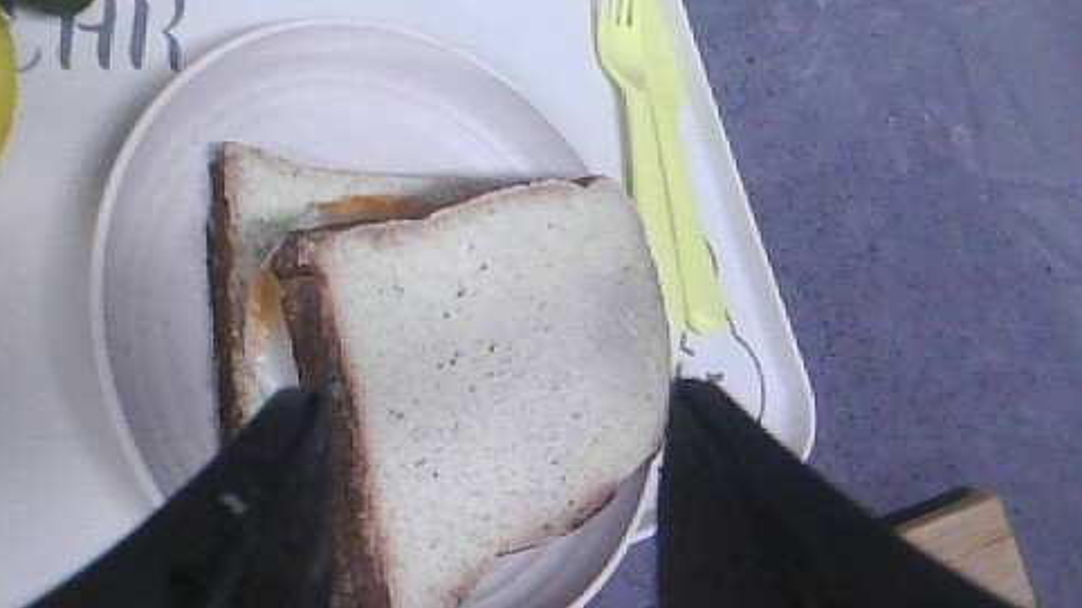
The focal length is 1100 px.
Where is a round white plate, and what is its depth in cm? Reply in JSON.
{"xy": [331, 93], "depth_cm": 38.0}
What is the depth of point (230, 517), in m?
0.088
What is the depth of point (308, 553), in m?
0.103
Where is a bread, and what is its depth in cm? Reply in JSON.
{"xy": [486, 337], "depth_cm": 32.1}
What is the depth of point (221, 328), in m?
0.313
